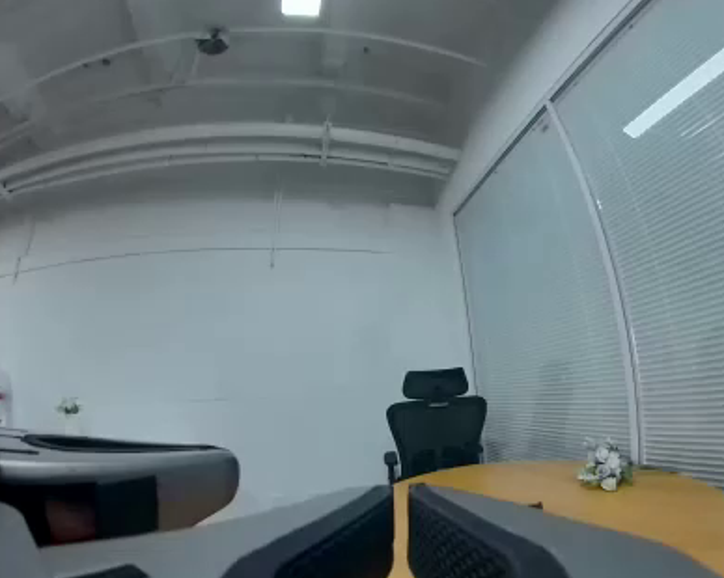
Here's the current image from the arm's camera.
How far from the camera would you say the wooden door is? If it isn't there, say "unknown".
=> unknown
How far back from the lens is the point at (x=139, y=377)?
=> 161 centimeters
How far is the black office chair from me, looking through this camera? If it isn't there, say "unknown".
=> 123 centimeters
Find the depth of the point at (x=202, y=174).
=> 220 centimeters
